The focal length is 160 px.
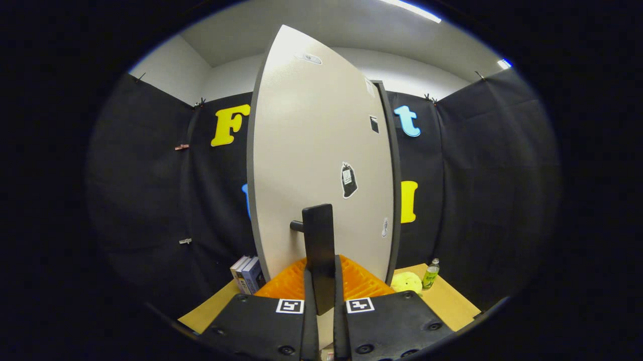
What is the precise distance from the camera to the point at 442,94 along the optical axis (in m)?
0.97

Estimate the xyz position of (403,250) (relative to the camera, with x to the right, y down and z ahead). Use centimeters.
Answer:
(54.5, 51.9, 99.3)

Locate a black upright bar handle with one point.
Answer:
(318, 235)

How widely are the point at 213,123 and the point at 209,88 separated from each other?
0.46 metres

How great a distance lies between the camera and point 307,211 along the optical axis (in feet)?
0.38

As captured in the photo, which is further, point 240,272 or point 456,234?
point 456,234

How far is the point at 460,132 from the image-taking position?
75.0 cm

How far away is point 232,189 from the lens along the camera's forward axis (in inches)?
29.95

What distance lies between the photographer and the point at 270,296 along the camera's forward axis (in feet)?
0.24

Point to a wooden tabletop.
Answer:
(452, 303)

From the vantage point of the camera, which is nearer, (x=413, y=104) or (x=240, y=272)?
(x=240, y=272)

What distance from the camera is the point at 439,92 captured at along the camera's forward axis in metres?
0.97

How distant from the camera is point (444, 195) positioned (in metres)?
0.96

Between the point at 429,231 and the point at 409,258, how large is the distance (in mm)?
278

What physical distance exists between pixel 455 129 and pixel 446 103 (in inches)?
9.96

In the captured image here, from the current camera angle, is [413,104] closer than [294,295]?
No

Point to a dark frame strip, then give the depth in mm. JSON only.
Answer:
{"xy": [396, 180], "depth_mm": 355}

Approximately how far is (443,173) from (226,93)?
166.4cm

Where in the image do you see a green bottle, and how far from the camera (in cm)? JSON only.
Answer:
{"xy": [430, 274], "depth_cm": 47.1}

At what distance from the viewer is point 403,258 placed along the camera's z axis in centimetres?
99.7

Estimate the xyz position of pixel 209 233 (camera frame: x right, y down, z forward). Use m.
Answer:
(-0.670, 0.309, 0.737)
